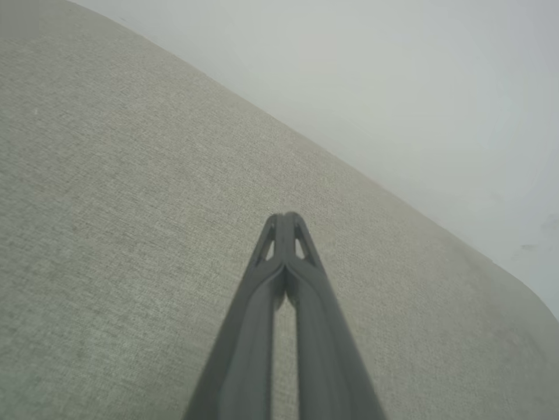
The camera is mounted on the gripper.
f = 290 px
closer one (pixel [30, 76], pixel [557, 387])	pixel [30, 76]
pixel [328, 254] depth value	10.9 in
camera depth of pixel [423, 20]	18.7 in
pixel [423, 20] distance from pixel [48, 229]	23.8 in
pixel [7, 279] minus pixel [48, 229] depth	-0.9 in
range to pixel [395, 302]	11.0 in
